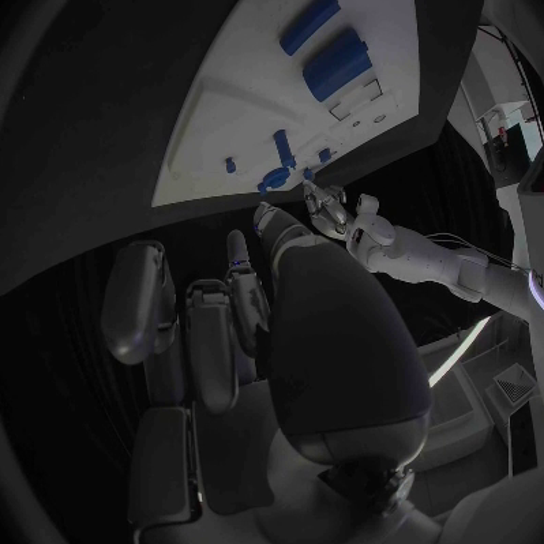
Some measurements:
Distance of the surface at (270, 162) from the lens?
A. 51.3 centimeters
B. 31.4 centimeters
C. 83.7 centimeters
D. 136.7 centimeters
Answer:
B. 31.4 centimeters
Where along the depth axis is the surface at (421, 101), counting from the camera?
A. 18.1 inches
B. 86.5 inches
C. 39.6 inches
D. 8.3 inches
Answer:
D. 8.3 inches
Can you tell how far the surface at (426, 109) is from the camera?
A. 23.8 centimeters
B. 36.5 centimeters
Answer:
A. 23.8 centimeters
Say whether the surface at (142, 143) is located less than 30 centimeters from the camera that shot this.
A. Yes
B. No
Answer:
A. Yes
